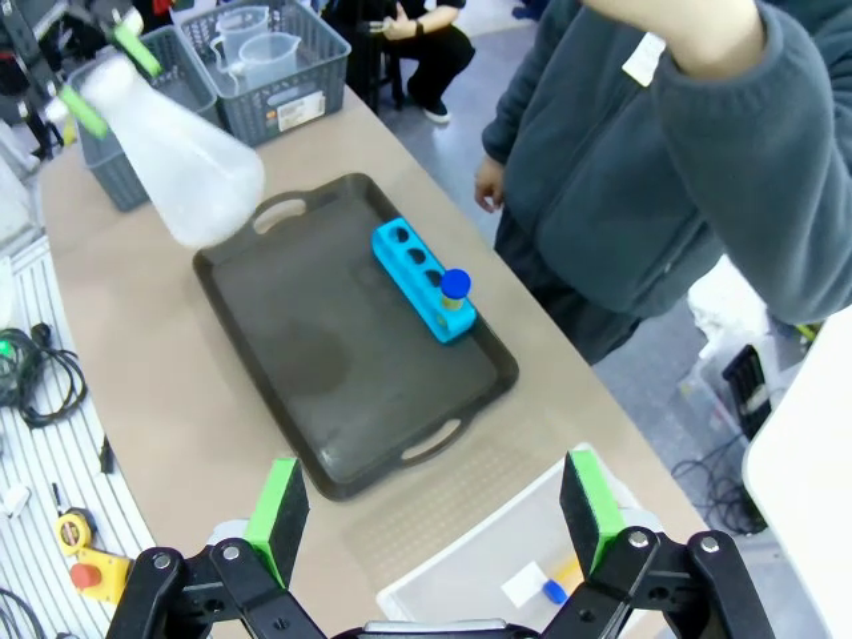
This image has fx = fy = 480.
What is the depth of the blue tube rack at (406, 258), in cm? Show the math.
Real size ≈ 17.3 cm
Opposite edges: (383, 225), (462, 332)
Apparent size = sqrt((462 - 383)^2 + (332 - 225)^2) = 133 px
Depth = focal length * real size / apparent size = 480 * 17.3 / 133 = 62.4 cm
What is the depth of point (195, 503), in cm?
51.0
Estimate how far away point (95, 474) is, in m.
0.618
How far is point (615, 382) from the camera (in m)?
1.646
